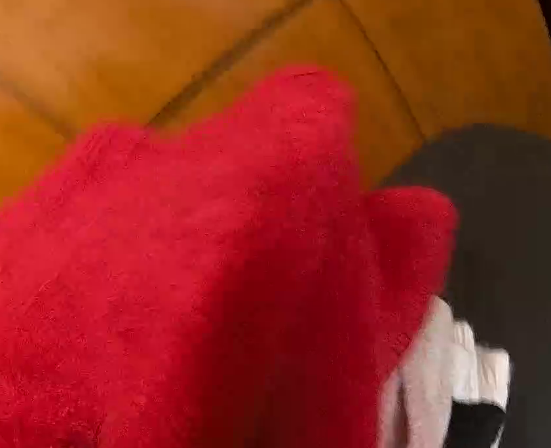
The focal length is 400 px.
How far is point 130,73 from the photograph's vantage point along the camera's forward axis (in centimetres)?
41.0

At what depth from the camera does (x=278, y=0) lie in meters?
0.438

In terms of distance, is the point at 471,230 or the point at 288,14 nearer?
the point at 471,230

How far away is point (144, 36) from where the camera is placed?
15.76 inches

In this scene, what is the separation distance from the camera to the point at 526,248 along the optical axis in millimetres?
303

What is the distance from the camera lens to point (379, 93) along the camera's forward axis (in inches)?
20.84

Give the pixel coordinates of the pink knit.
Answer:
[418,418]

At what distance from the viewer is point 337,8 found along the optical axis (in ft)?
1.525

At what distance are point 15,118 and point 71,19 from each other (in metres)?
0.129

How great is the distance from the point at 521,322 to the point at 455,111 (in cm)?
41.2

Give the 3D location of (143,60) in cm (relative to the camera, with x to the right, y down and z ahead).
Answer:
(-13.6, -19.0, 41.1)

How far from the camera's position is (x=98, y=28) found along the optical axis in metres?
0.376

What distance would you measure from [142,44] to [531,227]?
1.401 ft

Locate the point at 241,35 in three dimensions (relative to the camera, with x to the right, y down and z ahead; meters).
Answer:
(-0.030, -0.225, 0.440)

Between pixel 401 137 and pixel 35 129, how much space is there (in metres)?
0.479

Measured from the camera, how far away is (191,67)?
43.5 centimetres

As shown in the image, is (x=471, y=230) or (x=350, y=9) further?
(x=350, y=9)
